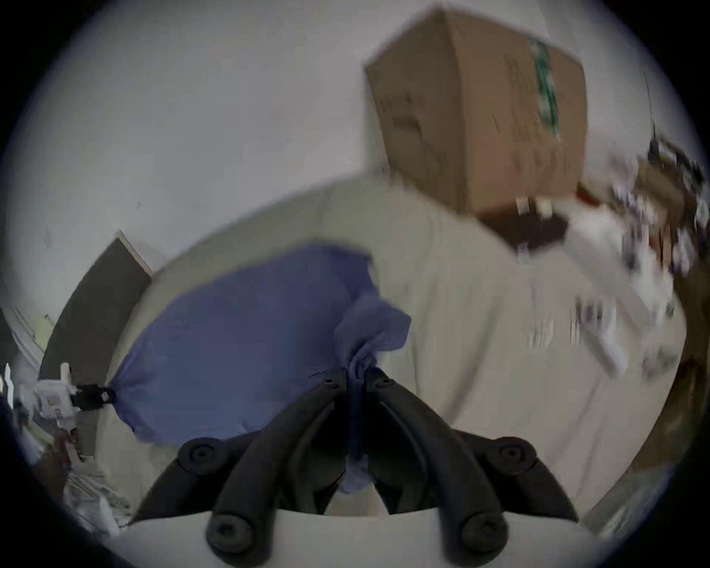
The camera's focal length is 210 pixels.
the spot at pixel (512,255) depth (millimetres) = 286
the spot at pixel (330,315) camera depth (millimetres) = 305
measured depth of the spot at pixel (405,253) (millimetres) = 356
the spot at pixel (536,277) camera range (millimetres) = 244
